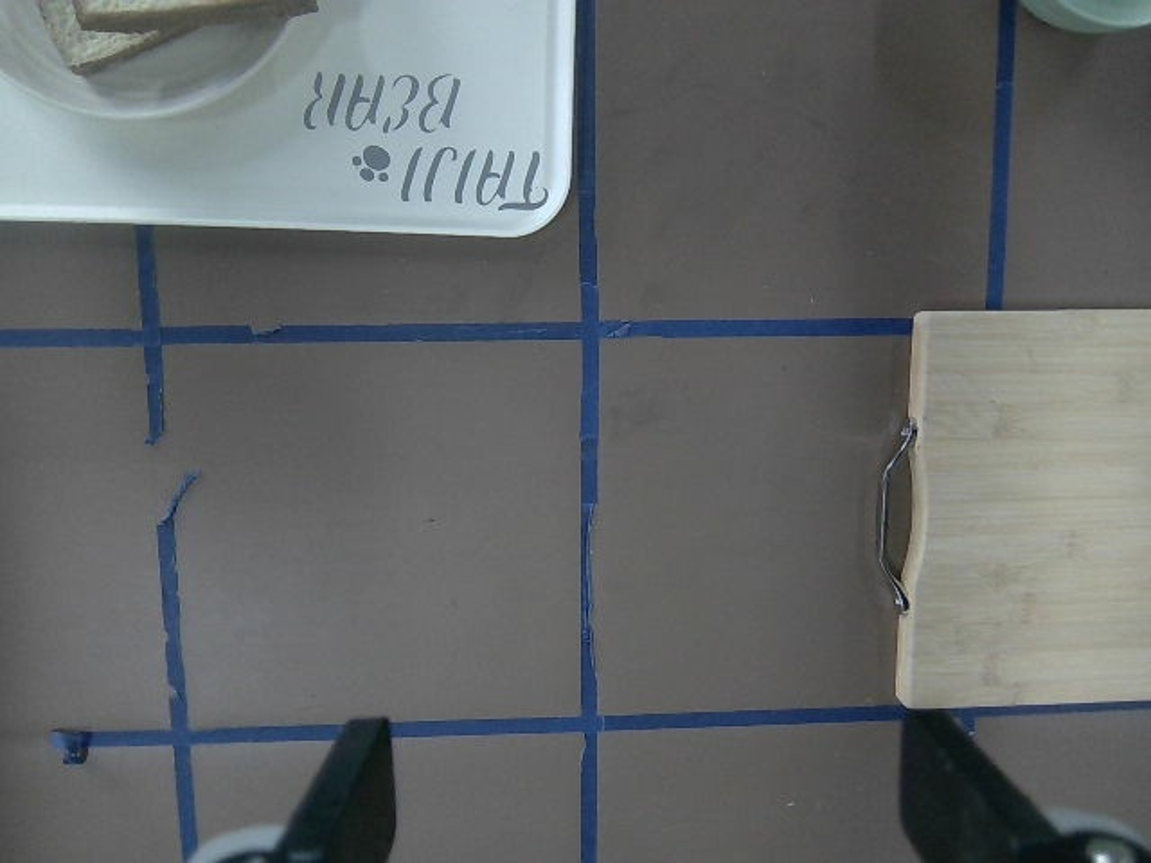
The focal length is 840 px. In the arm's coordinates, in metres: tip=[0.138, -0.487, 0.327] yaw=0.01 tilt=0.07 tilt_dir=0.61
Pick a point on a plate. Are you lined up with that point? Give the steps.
Plate: at (193, 71)
Going straight down, the gripper lands at: (571, 490)
Error right in the image ~ -0.196 m
Error up in the image ~ 0.231 m
Image right, in the arm's axes = (cos(yaw), sin(yaw)) = (cos(0.01), sin(0.01)) = (1.000, 0.010)
Image up, in the arm's axes = (-sin(yaw), cos(yaw)) = (-0.010, 1.000)
Move = error right * image right + error up * image up = -0.196 * (1.000, 0.010) + 0.231 * (-0.010, 1.000) = (-0.198, 0.229) m
Goal = tip + move = (0.138, -0.487) + (-0.198, 0.229) = (-0.060, -0.258) m
Distance to move = sqrt((-0.198)**2 + 0.229**2) = 0.303 m
Lined up (within 0.02 m)? 0.303 >= 0.02, so no
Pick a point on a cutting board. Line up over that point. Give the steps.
Cutting board: at (1029, 549)
Going straight down, the gripper lands at: (571, 490)
Error right in the image ~ 0.267 m
Error up in the image ~ -0.041 m
Image right, in the arm's axes = (cos(yaw), sin(yaw)) = (cos(0.01), sin(0.01)) = (1.000, 0.010)
Image up, in the arm's axes = (-sin(yaw), cos(yaw)) = (-0.010, 1.000)
Move = error right * image right + error up * image up = 0.267 * (1.000, 0.010) + (-0.041) * (-0.010, 1.000) = (0.267, -0.038) m
Goal = tip + move = (0.138, -0.487) + (0.267, -0.038) = (0.405, -0.525) m
Distance to move = sqrt(0.267**2 + (-0.038)**2) = 0.270 m
Lined up already (within 0.02 m)? 0.270 >= 0.02, so no
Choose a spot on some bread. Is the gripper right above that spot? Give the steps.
Bread: at (85, 53)
Going straight down, the gripper lands at: (571, 490)
Error right in the image ~ -0.243 m
Error up in the image ~ 0.235 m
Image right, in the arm's axes = (cos(yaw), sin(yaw)) = (cos(0.01), sin(0.01)) = (1.000, 0.010)
Image up, in the arm's axes = (-sin(yaw), cos(yaw)) = (-0.010, 1.000)
Move = error right * image right + error up * image up = -0.243 * (1.000, 0.010) + 0.235 * (-0.010, 1.000) = (-0.245, 0.233) m
Goal = tip + move = (0.138, -0.487) + (-0.245, 0.233) = (-0.107, -0.254) m
Distance to move = sqrt((-0.245)**2 + 0.233**2) = 0.338 m
Lined up (within 0.02 m)? 0.338 >= 0.02, so no
